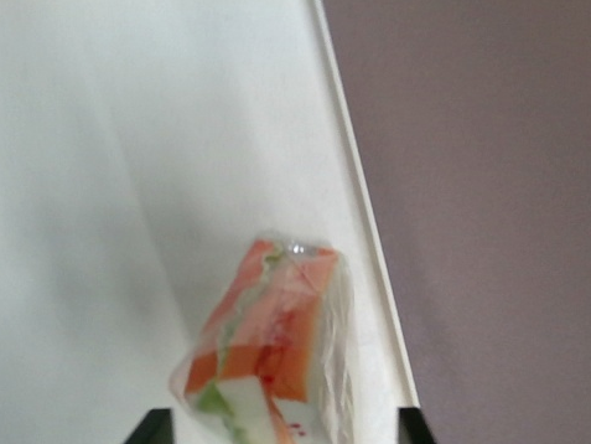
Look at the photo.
Question: How far forward must the end effector still travel before its fingertips come level with the tray at 66,144?
Answer: about 102 mm

Question: How far do the fingertips need to slide left or right to match up with the tray at 66,144?
Answer: left: 121 mm

Question: In the gripper's camera frame: up or down to point at the tray at 66,144?
Answer: up

Question: What is the distance that the fingertips are from the sandwich at 276,368?
Answer: about 22 mm

